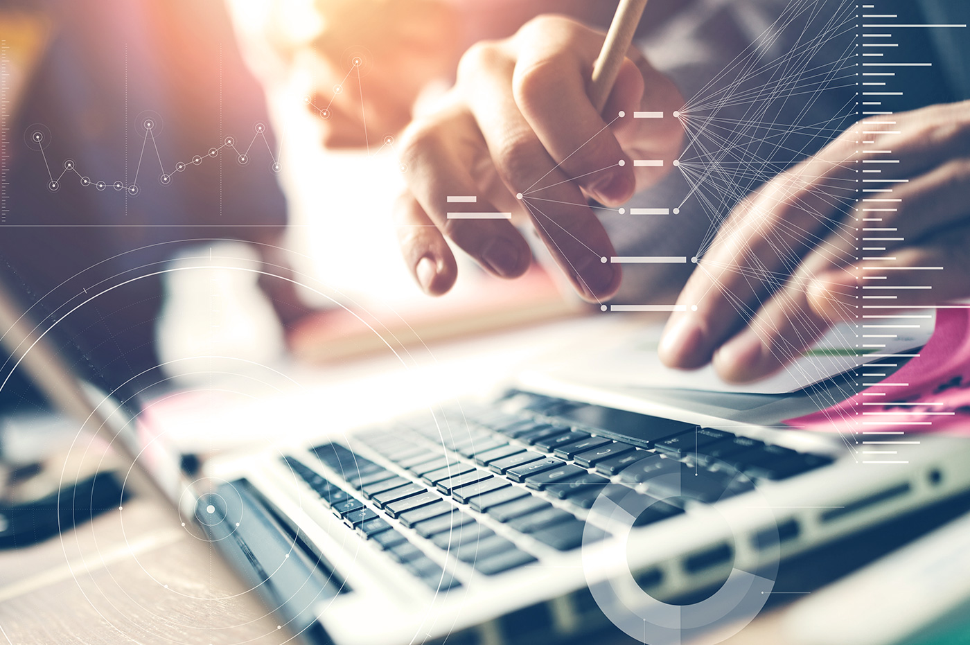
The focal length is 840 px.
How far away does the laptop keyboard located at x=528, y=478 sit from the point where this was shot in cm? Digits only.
32

